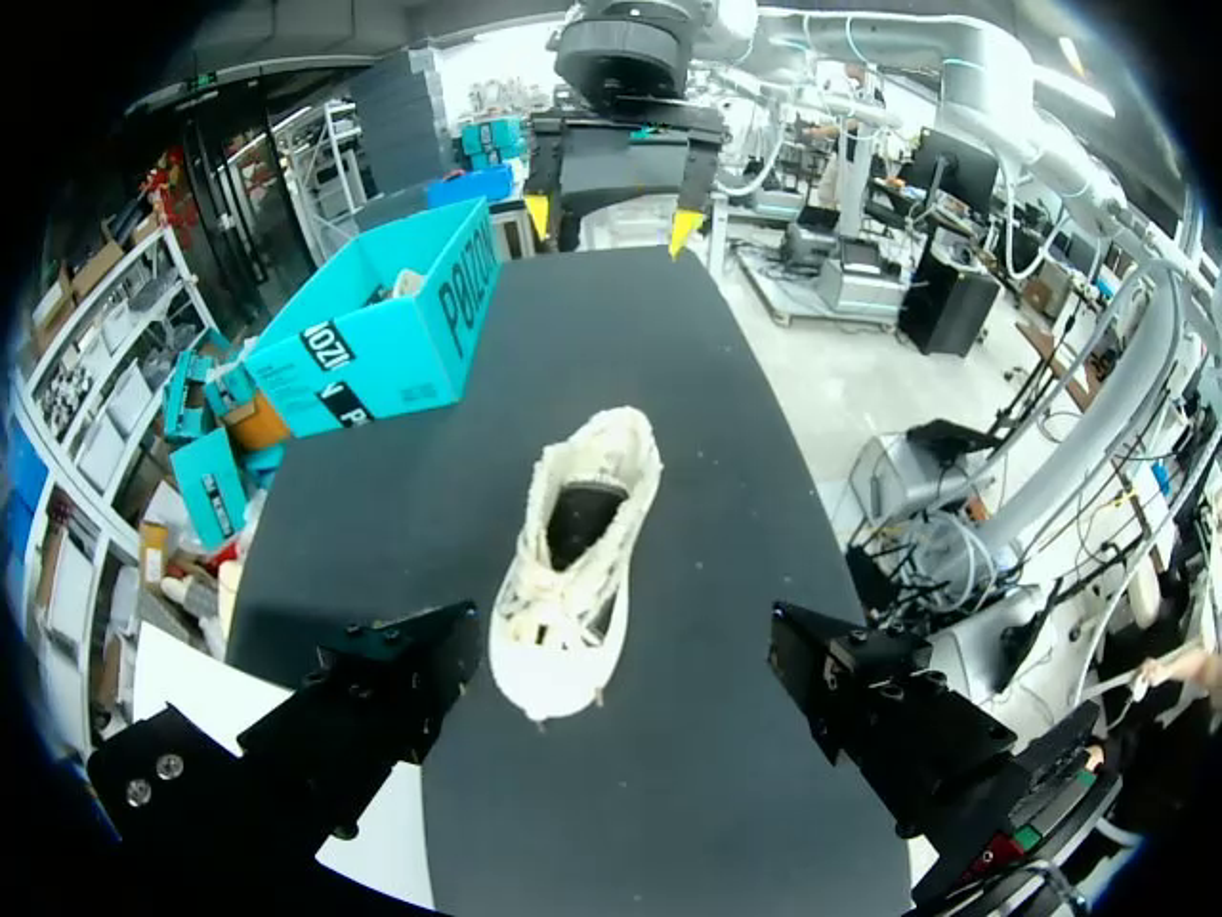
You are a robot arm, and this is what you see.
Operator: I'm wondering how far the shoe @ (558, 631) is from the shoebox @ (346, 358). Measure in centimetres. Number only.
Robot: 38.4
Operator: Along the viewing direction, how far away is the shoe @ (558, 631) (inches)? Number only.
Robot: 9.3
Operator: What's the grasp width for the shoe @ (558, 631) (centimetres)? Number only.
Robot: 7.5
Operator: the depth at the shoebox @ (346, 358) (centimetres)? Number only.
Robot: 36.4
